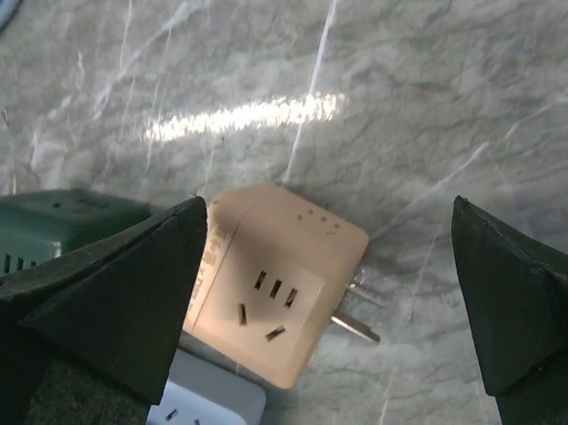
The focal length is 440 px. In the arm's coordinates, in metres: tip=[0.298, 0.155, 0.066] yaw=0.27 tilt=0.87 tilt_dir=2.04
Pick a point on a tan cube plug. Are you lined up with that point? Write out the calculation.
Tan cube plug: at (280, 257)
Where the gripper would land if lowered vertically: (359, 192)
Error right in the image ≈ -0.015 m
Error up in the image ≈ -0.017 m
Image right, in the arm's axes = (cos(yaw), sin(yaw)) = (cos(0.27), sin(0.27)) = (0.964, 0.267)
Image up, in the arm's axes = (-sin(yaw), cos(yaw)) = (-0.267, 0.964)
Move = error right × image right + error up × image up = -0.015 × (0.964, 0.267) + (-0.017) × (-0.267, 0.964) = (-0.010, -0.020) m
New position = tip + move = (0.298, 0.155) + (-0.010, -0.020) = (0.288, 0.135) m
Length of the move = √((-0.010)² + (-0.020)²) = 0.022 m
Lined up (within 0.02 m)? 0.022 ≥ 0.02, so no
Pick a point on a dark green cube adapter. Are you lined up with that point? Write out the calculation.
Dark green cube adapter: at (26, 230)
Where the gripper would land if lowered vertically: (359, 192)
Error right in the image ≈ -0.125 m
Error up in the image ≈ -0.012 m
Image right, in the arm's axes = (cos(yaw), sin(yaw)) = (cos(0.27), sin(0.27)) = (0.964, 0.267)
Image up, in the arm's axes = (-sin(yaw), cos(yaw)) = (-0.267, 0.964)
Move = error right × image right + error up × image up = -0.125 × (0.964, 0.267) + (-0.012) × (-0.267, 0.964) = (-0.117, -0.045) m
New position = tip + move = (0.298, 0.155) + (-0.117, -0.045) = (0.181, 0.110) m
Length of the move = √((-0.117)² + (-0.045)²) = 0.125 m
Lined up (within 0.02 m)? 0.125 ≥ 0.02, so no
